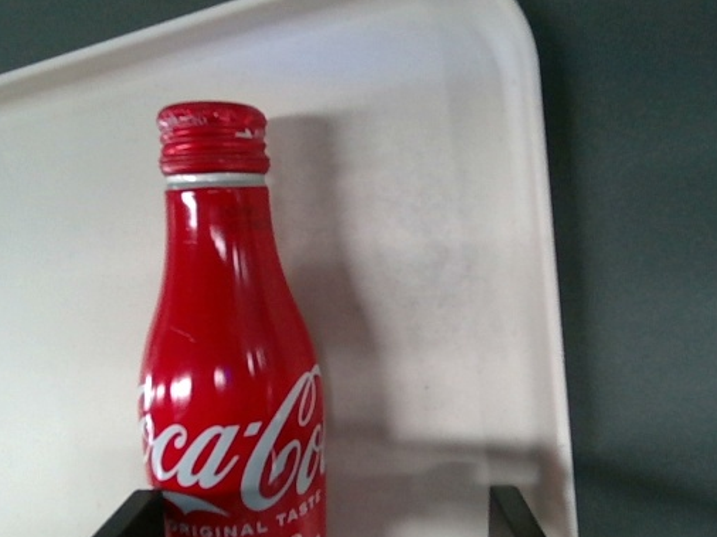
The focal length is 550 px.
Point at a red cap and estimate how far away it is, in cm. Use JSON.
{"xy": [206, 135], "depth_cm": 13.7}
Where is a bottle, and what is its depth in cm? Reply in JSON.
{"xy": [231, 414], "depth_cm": 13.6}
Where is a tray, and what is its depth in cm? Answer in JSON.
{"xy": [393, 78], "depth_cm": 16.0}
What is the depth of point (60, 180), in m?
0.203
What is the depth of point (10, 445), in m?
0.237
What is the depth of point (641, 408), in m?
0.157
